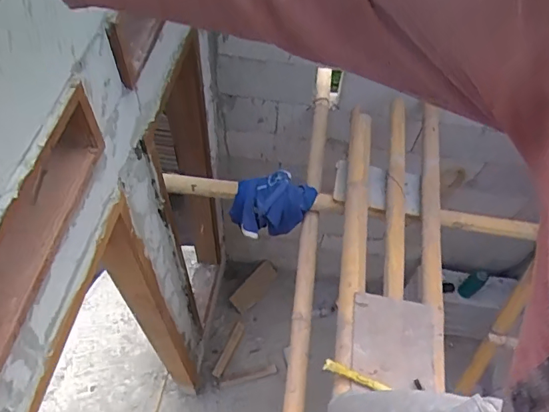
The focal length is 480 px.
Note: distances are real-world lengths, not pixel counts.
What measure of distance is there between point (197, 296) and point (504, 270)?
1.663m

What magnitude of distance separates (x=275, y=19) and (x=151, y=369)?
2.576m

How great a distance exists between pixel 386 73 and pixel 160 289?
1.323 meters

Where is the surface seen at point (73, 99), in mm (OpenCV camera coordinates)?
(-331, -176, 786)

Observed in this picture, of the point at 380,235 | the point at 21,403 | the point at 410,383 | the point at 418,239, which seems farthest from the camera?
the point at 380,235

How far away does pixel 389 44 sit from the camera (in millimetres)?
373

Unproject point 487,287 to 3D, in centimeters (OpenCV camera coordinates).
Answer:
(114.7, 44.0, 258.2)

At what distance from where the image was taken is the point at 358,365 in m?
1.210

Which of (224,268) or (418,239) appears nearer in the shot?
(418,239)

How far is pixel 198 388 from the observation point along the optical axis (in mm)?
2591

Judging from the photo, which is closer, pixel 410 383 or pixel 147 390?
pixel 410 383

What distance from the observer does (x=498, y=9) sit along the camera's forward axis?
11.34 inches

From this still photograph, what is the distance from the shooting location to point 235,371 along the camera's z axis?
8.849 ft

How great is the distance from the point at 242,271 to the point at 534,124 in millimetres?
2536

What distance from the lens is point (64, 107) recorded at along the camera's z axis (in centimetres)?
76.2

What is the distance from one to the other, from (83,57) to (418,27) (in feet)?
2.064

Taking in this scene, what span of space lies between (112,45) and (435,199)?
3.657ft

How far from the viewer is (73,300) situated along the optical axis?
950 millimetres

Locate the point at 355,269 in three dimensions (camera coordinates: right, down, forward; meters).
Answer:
(0.228, 0.180, 1.350)

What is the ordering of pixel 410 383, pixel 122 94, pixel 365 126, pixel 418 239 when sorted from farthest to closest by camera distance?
pixel 365 126 > pixel 418 239 > pixel 410 383 > pixel 122 94

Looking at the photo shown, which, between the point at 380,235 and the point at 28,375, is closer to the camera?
the point at 28,375

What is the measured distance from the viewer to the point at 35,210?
0.802 metres

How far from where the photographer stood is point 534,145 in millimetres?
306
